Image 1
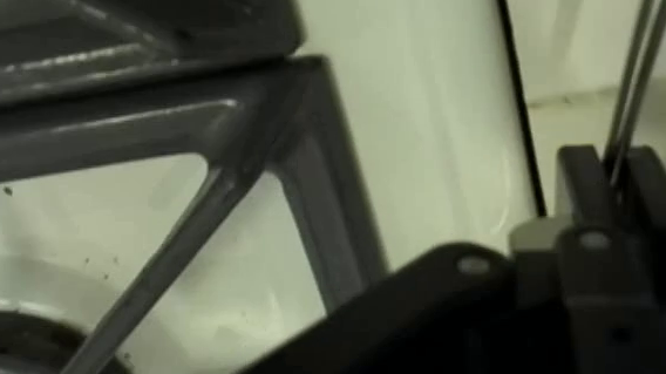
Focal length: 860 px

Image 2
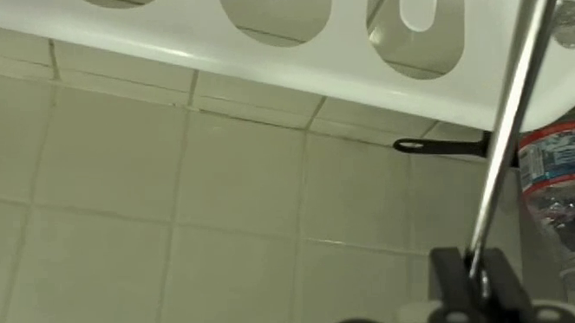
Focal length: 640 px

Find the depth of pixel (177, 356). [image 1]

Approximately 28.7 cm

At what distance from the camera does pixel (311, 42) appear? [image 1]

Approximately 20.0 cm

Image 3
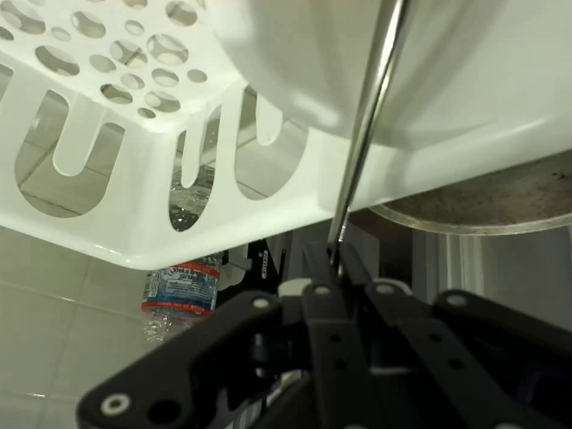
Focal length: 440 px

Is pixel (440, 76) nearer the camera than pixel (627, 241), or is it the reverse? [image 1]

Pixel (627, 241)

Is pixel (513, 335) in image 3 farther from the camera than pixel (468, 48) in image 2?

No

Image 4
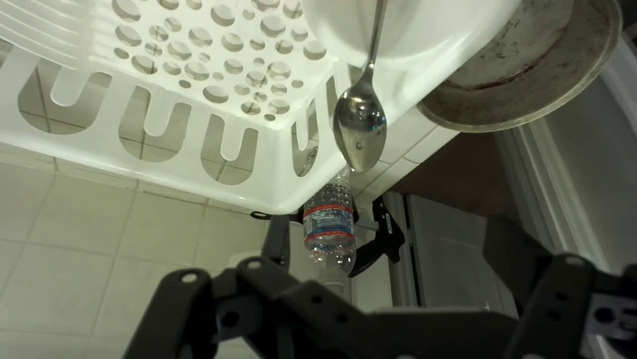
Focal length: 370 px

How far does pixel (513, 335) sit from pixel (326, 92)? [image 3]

Approximately 9.2 cm

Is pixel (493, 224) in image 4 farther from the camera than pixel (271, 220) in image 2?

No

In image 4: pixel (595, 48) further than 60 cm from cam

No

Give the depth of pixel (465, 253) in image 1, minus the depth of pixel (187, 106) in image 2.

-50.7 cm

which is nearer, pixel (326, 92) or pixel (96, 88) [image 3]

Pixel (326, 92)

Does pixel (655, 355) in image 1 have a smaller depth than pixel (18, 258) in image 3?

Yes

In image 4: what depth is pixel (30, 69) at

Approximately 33.8 cm

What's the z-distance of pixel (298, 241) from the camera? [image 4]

Approximately 72.2 cm

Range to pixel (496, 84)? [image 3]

Approximately 14.2 cm

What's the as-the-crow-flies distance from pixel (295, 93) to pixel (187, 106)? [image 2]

Approximately 10.7 cm

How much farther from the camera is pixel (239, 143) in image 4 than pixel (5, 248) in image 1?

14.5 cm

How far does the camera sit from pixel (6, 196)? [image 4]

Approximately 52.7 cm

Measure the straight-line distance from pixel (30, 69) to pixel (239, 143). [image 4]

Approximately 20.4 cm

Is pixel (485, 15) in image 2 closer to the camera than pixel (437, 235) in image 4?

Yes

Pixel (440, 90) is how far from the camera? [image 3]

Approximately 14.6 cm

